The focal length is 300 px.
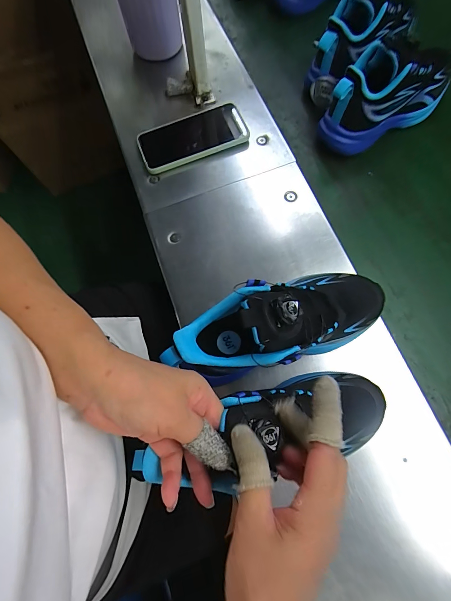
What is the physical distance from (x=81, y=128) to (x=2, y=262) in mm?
1043

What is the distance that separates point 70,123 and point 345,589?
128.9cm

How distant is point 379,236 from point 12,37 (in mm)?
1113

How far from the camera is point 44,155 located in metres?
1.110

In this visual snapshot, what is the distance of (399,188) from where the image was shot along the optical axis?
17.91 inches

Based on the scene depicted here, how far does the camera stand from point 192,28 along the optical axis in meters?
0.420

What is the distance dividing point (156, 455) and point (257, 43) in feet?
2.413

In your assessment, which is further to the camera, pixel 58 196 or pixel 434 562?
pixel 58 196

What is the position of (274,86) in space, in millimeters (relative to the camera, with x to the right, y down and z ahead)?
(87, -381, 548)

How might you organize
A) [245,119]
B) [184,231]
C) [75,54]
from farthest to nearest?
[75,54] > [245,119] > [184,231]

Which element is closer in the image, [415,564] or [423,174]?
[415,564]

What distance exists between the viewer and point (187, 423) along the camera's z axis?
0.205 m

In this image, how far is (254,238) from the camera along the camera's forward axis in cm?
41.9

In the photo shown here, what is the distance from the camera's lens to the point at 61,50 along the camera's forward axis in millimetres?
798

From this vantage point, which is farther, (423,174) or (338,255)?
(423,174)

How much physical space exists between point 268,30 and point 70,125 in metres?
0.734

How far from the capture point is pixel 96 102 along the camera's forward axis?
0.958m

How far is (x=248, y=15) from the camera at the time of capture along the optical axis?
1.980 feet

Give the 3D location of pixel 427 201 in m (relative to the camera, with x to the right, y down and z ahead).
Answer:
(0.296, -0.144, 0.446)

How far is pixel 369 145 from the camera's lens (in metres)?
0.467

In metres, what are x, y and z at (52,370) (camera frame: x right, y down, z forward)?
(-0.114, 0.046, 0.201)

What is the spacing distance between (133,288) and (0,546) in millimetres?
365

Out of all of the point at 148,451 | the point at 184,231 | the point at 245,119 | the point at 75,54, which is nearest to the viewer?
the point at 148,451
